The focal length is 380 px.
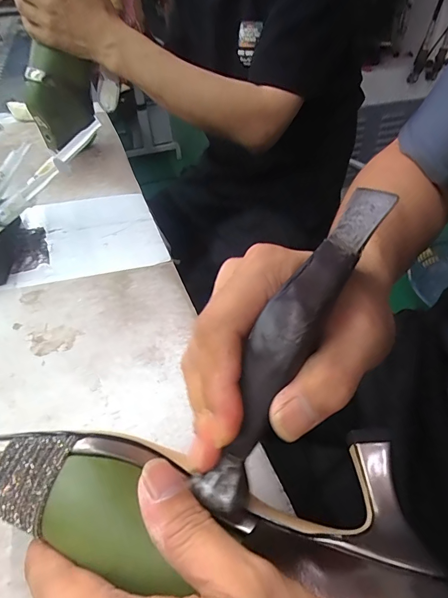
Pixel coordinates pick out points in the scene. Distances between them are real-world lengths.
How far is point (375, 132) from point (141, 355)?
1.440 m

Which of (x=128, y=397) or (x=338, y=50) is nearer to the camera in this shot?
(x=128, y=397)

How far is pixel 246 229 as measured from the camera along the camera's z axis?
78.5 cm

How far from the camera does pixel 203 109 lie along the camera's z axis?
0.554m

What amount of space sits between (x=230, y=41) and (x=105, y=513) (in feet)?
2.414

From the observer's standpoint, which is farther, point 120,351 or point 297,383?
point 120,351

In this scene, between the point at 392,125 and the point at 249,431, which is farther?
the point at 392,125

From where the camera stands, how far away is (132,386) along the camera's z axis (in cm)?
29.2

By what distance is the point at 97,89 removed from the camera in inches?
25.78

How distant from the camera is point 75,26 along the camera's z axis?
1.683 ft

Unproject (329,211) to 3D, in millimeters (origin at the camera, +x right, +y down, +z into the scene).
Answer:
(226, -187, 821)

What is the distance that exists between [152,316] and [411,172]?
0.267 metres

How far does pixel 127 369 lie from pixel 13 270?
195 millimetres

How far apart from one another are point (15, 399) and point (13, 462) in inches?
5.09

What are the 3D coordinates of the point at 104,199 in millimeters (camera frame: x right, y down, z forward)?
(-162, -134, 516)

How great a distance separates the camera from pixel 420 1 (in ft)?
4.017

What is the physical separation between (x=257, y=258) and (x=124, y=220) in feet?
1.091

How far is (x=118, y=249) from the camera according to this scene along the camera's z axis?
1.409 feet

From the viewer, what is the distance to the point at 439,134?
32.1cm

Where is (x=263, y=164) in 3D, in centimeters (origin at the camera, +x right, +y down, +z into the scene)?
(7.1, -24.4, 69.2)

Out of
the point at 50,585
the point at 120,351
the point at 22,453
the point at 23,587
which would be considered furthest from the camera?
the point at 120,351

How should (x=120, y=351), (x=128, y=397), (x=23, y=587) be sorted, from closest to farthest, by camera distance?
(x=23, y=587) < (x=128, y=397) < (x=120, y=351)

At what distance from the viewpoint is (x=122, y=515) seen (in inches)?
6.51
